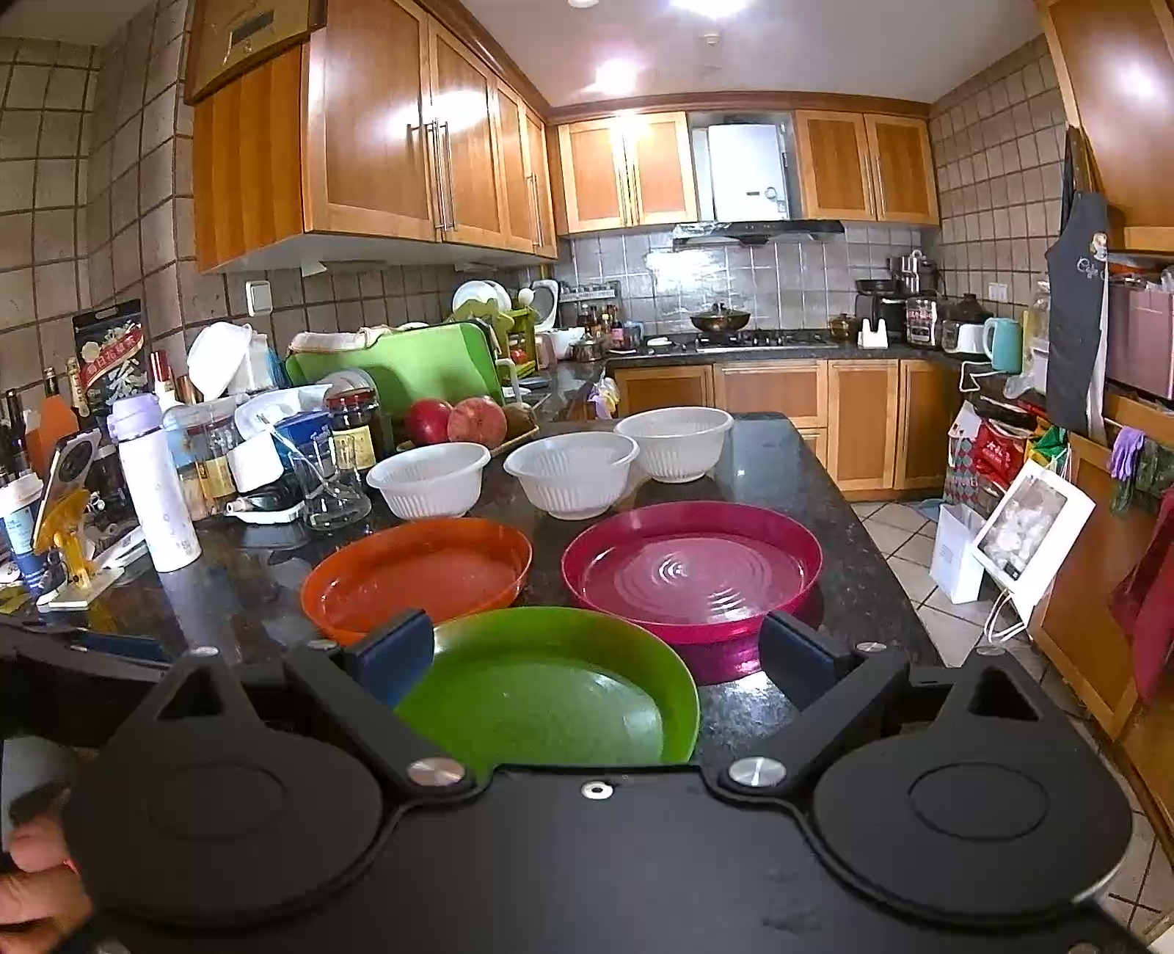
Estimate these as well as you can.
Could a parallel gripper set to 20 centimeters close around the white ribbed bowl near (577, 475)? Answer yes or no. yes
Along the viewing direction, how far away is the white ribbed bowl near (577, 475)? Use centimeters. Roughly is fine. 47 centimeters
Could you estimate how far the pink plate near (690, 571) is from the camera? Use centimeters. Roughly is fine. 40 centimeters
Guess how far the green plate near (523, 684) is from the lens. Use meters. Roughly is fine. 0.29 meters
